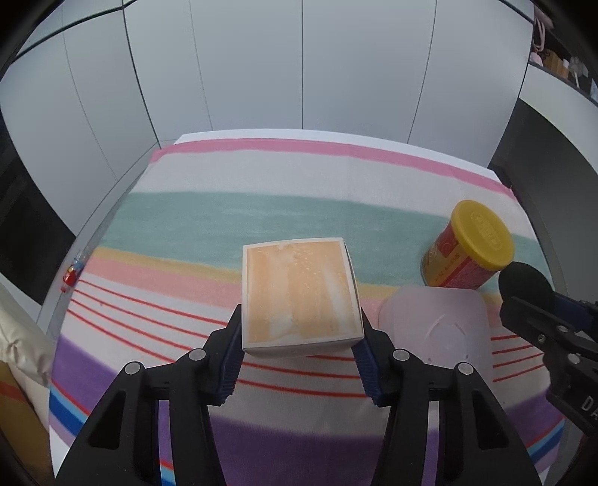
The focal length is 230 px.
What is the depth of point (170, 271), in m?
0.17
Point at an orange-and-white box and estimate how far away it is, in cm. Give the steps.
Pixel: (299, 301)
Edges: (241, 301), (357, 294)
Size in the image = sqrt((357 - 241)^2 + (301 - 294)^2) = 116 px
Physical size: about 5.0 cm
Distance = focal length * physical size / size in the image = 230 * 5.0 / 116 = 9.9 cm
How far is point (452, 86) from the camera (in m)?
0.54
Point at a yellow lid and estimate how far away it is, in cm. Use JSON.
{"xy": [480, 231], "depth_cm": 11.3}
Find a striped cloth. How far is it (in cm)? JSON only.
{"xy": [160, 282], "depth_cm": 16.2}
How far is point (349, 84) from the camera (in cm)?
68.9
